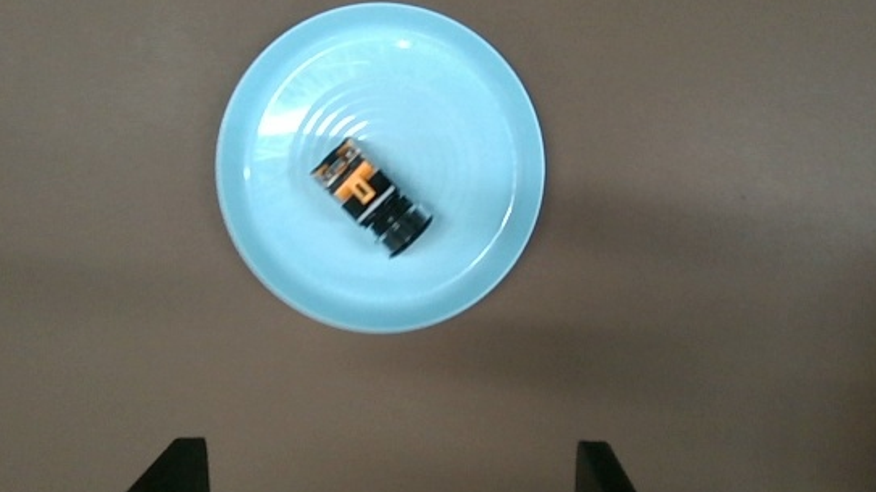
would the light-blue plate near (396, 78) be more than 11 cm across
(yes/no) yes
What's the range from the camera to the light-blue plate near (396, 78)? 36.3 cm
